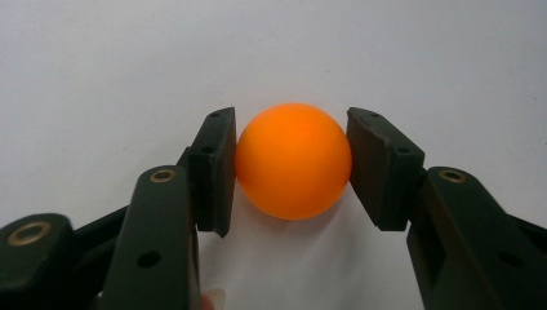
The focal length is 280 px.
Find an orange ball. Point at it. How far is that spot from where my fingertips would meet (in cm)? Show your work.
Where the fingertips would meet: at (285, 143), depth ≈ 10.8 cm
Orange ball: at (293, 160), depth ≈ 7.5 cm
Forward = object depth − fingertip depth = 7.5 − 10.8 = -3.3 cm
Right of the fingertips ≈ 0.1 cm
Down from the fingertips ≈ 0.6 cm
Straight-line distance = √(forward² + right² + down²) = √((-3.3)² + 0.1² + 0.6²) = 3.4 cm
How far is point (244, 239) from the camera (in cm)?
10.4
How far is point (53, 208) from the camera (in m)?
0.101
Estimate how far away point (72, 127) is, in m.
0.115
